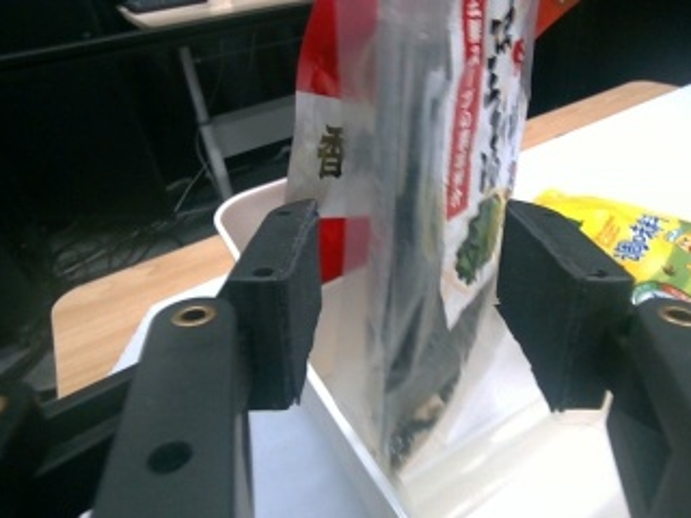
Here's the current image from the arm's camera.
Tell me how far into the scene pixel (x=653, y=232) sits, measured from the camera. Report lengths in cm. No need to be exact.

around 30 centimetres

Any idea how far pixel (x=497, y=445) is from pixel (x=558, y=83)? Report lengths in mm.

around 1409 millimetres

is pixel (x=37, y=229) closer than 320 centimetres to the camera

yes

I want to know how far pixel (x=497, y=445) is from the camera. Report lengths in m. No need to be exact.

around 0.22 metres

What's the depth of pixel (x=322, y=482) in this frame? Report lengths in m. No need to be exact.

around 0.22 metres

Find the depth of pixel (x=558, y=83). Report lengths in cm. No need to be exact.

around 135 centimetres

